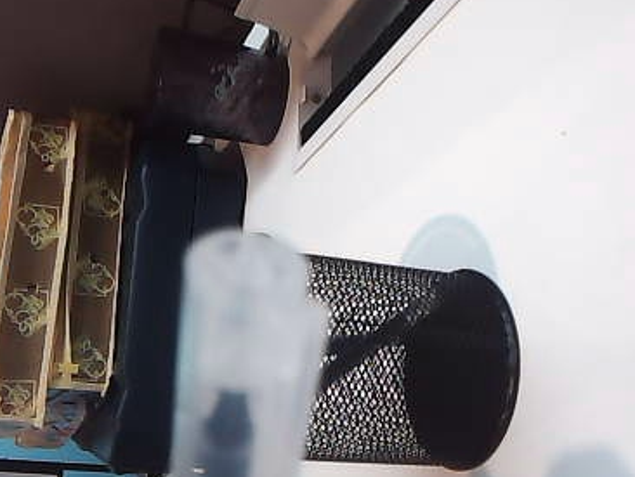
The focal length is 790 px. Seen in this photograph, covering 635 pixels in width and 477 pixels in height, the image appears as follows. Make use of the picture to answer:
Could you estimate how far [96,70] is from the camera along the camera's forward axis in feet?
2.262

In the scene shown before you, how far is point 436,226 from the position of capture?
37.3cm

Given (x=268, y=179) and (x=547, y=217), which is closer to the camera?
(x=547, y=217)

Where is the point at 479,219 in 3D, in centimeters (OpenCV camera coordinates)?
(6.9, -0.8, 34.0)

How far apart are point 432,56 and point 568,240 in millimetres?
149

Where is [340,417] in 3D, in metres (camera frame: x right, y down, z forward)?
(0.009, 0.067, 0.296)

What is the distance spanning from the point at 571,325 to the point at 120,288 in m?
0.469

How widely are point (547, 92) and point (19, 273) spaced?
48.0cm

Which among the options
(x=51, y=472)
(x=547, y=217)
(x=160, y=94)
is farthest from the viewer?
(x=51, y=472)

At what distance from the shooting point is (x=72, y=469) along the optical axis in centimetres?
263.0

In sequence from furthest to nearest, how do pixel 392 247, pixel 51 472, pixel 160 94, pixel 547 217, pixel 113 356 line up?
pixel 51 472, pixel 113 356, pixel 160 94, pixel 392 247, pixel 547 217

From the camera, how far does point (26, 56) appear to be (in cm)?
66.8

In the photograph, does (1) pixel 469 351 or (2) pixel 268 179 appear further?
(2) pixel 268 179

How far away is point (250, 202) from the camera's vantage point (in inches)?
25.96

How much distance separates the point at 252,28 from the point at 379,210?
24.7 centimetres

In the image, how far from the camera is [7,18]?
61.7cm

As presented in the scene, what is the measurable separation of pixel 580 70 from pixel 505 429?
13.6 centimetres

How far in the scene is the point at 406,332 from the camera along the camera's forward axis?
30.0cm

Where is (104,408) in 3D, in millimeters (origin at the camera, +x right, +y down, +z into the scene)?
(-176, 141, 645)

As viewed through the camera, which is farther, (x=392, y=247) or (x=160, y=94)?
(x=160, y=94)

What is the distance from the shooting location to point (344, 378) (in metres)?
0.295

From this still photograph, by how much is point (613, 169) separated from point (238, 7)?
0.365 meters

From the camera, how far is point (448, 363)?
30.2 cm
